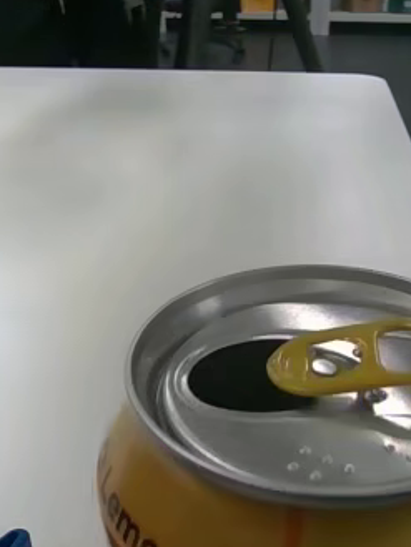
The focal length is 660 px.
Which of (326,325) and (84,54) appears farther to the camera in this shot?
(84,54)

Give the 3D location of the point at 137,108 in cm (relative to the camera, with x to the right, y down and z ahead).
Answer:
(-7.1, -17.5, 74.5)

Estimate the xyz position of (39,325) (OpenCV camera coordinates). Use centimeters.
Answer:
(-8.5, 2.7, 34.6)

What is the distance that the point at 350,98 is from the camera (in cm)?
76.9

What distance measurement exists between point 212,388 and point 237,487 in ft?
0.067

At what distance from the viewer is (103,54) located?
5.050 feet

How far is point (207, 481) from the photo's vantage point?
0.243ft

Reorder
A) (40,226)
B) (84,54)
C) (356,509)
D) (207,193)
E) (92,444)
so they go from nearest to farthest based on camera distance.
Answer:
1. (356,509)
2. (92,444)
3. (40,226)
4. (207,193)
5. (84,54)

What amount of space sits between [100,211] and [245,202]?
104 millimetres

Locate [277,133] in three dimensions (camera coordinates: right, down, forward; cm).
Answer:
(7.0, -13.4, 65.2)

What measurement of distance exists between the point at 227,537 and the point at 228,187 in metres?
0.462

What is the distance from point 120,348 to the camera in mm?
322

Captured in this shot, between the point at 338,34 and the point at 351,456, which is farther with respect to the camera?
the point at 338,34

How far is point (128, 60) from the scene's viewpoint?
1.585 metres

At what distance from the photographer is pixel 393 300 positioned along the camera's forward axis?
0.102 m

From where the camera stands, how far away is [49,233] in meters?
0.453

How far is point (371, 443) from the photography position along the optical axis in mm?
77

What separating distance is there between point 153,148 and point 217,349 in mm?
535

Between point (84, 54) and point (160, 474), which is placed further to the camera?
point (84, 54)

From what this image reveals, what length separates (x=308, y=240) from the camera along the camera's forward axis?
1.403 feet

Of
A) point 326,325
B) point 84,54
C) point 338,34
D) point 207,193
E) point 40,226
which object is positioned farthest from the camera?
point 338,34

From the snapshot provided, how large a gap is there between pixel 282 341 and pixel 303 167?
477 mm
